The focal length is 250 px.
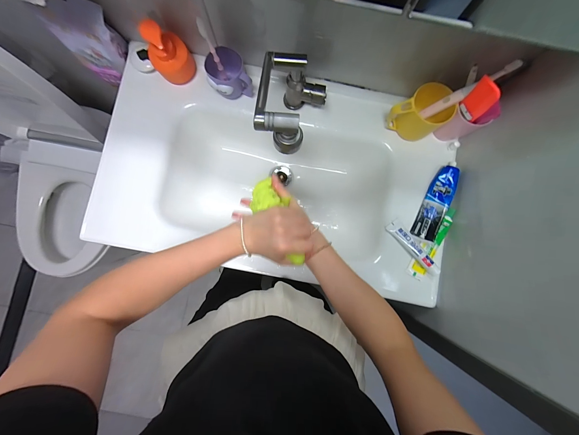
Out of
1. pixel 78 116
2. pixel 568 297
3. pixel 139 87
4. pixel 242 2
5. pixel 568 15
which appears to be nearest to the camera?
pixel 568 297

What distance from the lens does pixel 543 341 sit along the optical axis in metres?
0.377

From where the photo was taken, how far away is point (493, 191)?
50.7 cm

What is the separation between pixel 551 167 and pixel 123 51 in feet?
2.923

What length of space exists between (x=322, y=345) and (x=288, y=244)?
7.27 inches

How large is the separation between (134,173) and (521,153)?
829 mm

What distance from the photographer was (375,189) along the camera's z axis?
61.0cm

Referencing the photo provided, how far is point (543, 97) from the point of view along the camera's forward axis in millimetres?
419

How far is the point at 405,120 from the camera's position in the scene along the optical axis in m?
0.553

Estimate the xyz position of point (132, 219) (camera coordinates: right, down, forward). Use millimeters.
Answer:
(-398, 5, 623)

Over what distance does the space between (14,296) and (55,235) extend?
573 millimetres

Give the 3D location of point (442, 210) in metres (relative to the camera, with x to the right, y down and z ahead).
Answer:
(0.353, -0.015, 0.567)

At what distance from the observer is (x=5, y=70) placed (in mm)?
588

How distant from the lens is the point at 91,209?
554mm

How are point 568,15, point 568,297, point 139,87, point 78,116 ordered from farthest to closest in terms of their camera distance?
point 78,116 > point 139,87 > point 568,15 > point 568,297

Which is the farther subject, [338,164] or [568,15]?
[338,164]

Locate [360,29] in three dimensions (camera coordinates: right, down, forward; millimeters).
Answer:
(148, -392, 511)

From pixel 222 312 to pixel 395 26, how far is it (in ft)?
2.097

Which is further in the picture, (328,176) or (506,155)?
(328,176)

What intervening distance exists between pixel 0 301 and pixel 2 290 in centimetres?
6.7

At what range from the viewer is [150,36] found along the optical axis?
45.2 centimetres

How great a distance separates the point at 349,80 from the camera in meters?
0.592

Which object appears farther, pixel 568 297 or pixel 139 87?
pixel 139 87
